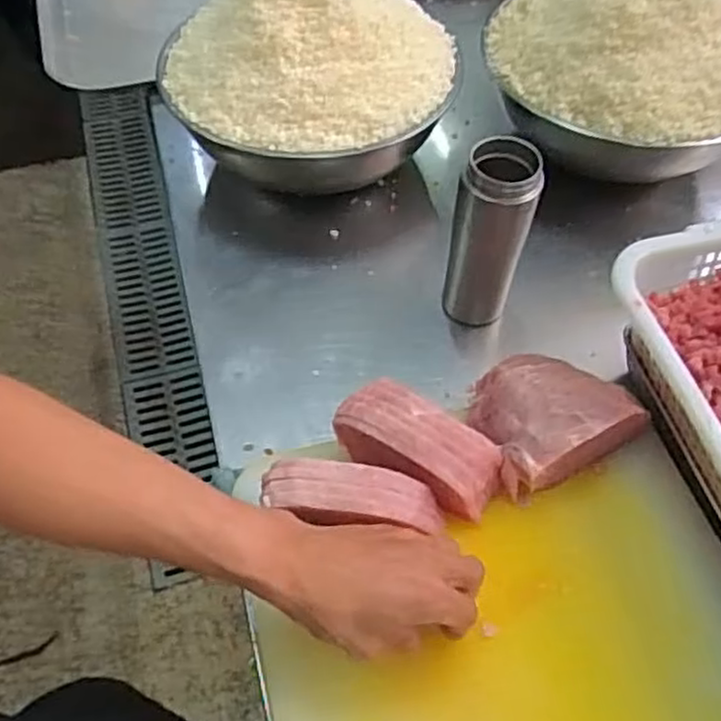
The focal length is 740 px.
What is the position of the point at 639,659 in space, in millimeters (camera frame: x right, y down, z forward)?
(196, 210, 517)

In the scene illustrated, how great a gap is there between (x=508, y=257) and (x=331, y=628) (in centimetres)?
35.2

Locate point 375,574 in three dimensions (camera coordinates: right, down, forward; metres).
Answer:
(0.009, 0.126, 0.434)

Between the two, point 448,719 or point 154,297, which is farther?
point 154,297

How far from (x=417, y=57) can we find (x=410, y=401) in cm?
37.0

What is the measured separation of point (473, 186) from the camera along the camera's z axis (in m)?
0.590

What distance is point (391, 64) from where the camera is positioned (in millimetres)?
707

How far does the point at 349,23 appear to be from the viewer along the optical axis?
0.689m

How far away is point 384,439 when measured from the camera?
1.766ft

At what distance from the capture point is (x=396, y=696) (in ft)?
1.654

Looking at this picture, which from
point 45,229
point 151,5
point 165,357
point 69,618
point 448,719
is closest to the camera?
point 448,719

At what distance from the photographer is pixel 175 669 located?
1362 mm

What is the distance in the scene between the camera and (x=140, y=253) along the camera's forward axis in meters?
1.984

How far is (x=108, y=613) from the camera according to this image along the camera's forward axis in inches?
55.89

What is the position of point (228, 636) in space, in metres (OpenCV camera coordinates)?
(-0.253, 0.530, 1.412)

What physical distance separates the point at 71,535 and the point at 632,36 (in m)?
0.645

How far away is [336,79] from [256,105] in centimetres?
7.9

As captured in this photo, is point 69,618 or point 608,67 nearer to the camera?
point 608,67

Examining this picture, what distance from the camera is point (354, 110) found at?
2.281ft

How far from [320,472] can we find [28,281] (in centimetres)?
169.9

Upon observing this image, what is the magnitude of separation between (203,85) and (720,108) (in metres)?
0.492

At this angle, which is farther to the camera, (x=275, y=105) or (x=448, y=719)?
(x=275, y=105)

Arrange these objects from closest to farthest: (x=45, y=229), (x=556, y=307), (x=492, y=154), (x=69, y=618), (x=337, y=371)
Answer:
1. (x=492, y=154)
2. (x=337, y=371)
3. (x=556, y=307)
4. (x=69, y=618)
5. (x=45, y=229)
